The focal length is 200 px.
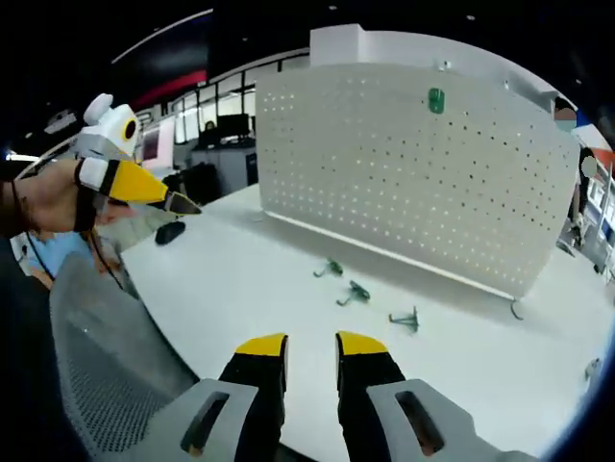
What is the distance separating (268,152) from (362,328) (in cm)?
42.4

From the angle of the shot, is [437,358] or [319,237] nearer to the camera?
[437,358]

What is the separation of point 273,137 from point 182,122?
6.07m

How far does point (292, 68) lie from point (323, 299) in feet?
13.57

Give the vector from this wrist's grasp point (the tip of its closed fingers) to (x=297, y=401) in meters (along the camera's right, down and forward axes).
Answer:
(-0.026, 0.127, 0.046)

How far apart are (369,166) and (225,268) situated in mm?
331

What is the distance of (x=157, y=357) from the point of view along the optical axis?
195 mm

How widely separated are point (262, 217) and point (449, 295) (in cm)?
48.5

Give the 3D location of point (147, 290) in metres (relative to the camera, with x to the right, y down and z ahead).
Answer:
(-0.319, 0.101, 0.294)

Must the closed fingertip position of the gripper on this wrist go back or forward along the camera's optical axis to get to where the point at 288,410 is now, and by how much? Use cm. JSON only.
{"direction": "forward", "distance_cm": 3.7}

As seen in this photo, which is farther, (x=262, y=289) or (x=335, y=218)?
(x=335, y=218)

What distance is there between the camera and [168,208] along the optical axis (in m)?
0.21

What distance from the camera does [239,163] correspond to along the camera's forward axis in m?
2.15

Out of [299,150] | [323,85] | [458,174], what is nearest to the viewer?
[458,174]

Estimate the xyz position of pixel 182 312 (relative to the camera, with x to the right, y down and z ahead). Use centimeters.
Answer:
(-20.9, 11.9, 26.7)

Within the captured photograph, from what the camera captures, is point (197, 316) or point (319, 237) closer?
point (197, 316)

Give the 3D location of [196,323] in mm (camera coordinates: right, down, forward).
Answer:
(-173, 129, 254)

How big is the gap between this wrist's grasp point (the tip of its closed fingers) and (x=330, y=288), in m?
0.21

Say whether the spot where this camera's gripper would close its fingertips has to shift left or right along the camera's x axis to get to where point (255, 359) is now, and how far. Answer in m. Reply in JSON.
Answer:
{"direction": "left", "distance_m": 0.035}

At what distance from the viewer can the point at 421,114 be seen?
24.8cm

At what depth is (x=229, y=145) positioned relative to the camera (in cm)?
235.1

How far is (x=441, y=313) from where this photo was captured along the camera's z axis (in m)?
0.27

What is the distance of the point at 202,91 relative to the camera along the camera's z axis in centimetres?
384.2

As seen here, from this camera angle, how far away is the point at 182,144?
13.107ft

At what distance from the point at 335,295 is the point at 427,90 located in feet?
1.21

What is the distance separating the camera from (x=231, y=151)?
212.7cm

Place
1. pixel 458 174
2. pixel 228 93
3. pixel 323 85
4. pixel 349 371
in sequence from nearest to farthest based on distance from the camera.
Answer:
1. pixel 349 371
2. pixel 458 174
3. pixel 323 85
4. pixel 228 93
